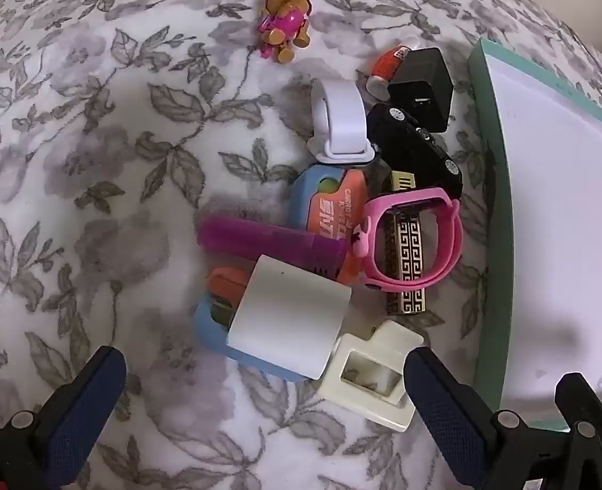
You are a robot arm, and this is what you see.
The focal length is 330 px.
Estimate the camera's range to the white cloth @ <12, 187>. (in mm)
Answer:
Close to 179 mm.
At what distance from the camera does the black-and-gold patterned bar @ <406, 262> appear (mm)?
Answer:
About 168 mm from the camera.
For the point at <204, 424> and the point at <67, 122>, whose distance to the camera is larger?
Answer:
Probably the point at <67, 122>.
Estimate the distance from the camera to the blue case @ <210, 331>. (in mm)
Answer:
153 mm or so.
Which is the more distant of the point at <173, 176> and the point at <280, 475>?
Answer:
That's the point at <173, 176>.
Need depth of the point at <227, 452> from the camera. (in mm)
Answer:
Roughly 152 mm.
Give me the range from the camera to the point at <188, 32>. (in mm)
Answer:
224 mm or so.
